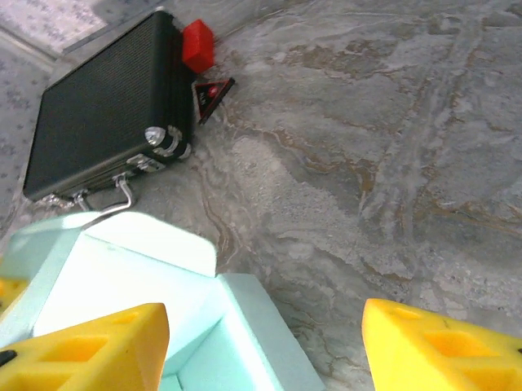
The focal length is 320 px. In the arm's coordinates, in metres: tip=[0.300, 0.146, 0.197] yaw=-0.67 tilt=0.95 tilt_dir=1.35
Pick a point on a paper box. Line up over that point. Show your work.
Paper box: pixel (123, 278)
Going straight down, the gripper lands at: (392, 317)
Error right in the image ≈ -0.153 m
Error up in the image ≈ 0.029 m
Image right, in the arm's axes = (cos(yaw), sin(yaw)) = (cos(-0.67), sin(-0.67)) = (0.784, -0.621)
Image up, in the arm's axes = (-sin(yaw), cos(yaw)) = (0.621, 0.784)
Move = error right × image right + error up × image up = -0.153 × (0.784, -0.621) + 0.029 × (0.621, 0.784) = (-0.102, 0.118) m
New position = tip + move = (0.300, 0.146) + (-0.102, 0.118) = (0.198, 0.264) m
Distance to move = √((-0.102)² + 0.118²) = 0.156 m
Lined up before the move (within 0.02 m)? 0.156 ≥ 0.02, so no
